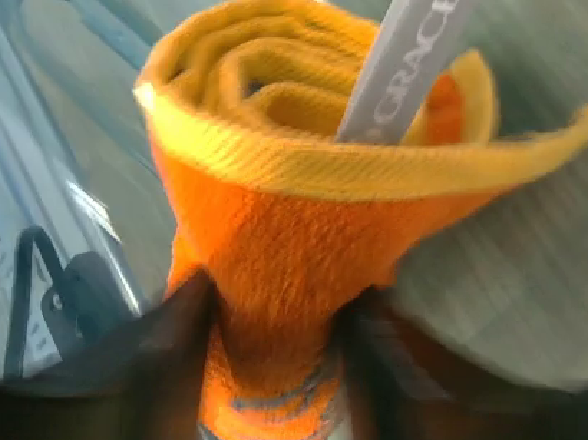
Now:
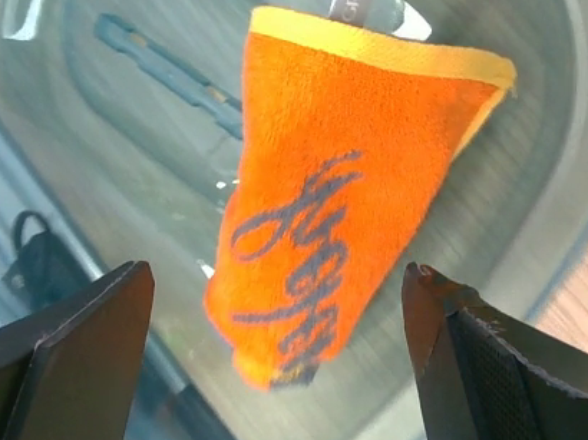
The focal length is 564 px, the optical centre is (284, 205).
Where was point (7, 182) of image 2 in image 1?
[58, 190]
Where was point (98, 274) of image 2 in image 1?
[137, 313]
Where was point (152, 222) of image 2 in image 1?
hidden
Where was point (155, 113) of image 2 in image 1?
hidden
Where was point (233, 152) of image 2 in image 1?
hidden
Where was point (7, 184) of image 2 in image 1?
[58, 192]
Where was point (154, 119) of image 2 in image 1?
hidden
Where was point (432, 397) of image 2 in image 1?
on the gripper
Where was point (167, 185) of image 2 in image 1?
hidden
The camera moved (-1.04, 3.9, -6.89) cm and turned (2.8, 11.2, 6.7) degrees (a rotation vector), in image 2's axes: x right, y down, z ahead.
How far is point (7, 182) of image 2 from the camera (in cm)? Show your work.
Same point in image 1: (58, 190)
Lens distortion: small
With the camera's turn undone = (58, 190) rotated by (-2.8, -11.2, -6.7) degrees = (-81, 254)
Shift in x = -81 - 7 = -88 px
Pixels from centre = -81 - 284 = -365 px
Depth = (focal length * move right - pixels from centre * move ahead) / shift = (564 * (-1.04) - (-365) * (-6.89)) / (-88) = (-586.56 - 2514.85) / (-88) = -3101.41 / (-88) = 35.2 cm
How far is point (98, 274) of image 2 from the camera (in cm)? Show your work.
Same point in image 1: (137, 313)
Lens distortion: small
With the camera's turn undone = (137, 313) rotated by (-2.8, -11.2, -6.7) degrees = (26, 376)
Shift in y = 376 - 274 = 102 px
Pixels from centre = 376 - 205 = 171 px
Depth = (focal length * move down - pixels from centre * move ahead) / shift = (564 * 3.9 - 171 * (-6.89)) / 102 = (2199.6 - (-1178.19)) / 102 = 3377.79 / 102 = 33.1 cm
